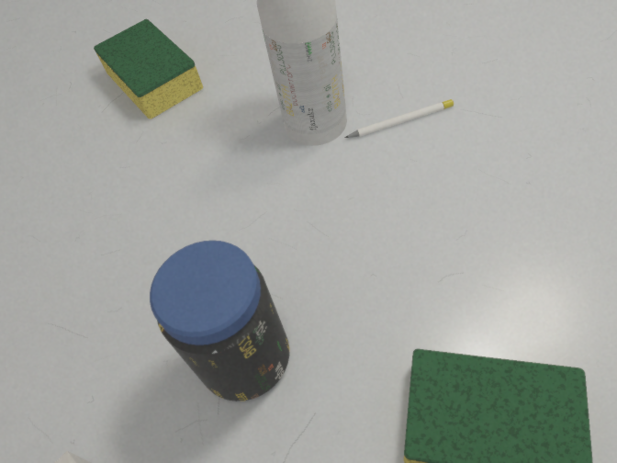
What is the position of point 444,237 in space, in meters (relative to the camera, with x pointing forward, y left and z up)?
(0.443, -0.108, -0.005)

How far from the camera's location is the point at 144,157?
53.4 centimetres

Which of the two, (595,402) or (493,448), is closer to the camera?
(493,448)

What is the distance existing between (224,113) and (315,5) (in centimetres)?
17.9

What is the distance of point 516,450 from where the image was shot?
1.077ft

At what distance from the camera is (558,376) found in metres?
0.349

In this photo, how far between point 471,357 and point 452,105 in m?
0.253

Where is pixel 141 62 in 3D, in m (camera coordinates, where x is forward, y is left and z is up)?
(0.558, 0.164, 0.167)

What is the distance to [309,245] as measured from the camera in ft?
1.494

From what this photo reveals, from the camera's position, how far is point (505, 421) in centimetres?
33.8

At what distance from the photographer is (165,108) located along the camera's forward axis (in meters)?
0.563

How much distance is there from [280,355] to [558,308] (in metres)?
0.201

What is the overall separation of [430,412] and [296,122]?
270mm

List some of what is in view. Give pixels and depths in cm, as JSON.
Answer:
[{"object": "jar", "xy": [220, 319], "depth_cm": 30.4}, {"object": "pen", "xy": [401, 118], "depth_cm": 51.2}, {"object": "sponge", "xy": [149, 68], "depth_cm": 55.1}]

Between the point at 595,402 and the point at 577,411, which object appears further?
the point at 595,402

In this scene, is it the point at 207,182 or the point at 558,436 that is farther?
the point at 207,182

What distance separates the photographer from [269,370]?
36.7 cm

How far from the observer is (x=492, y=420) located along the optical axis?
339 millimetres
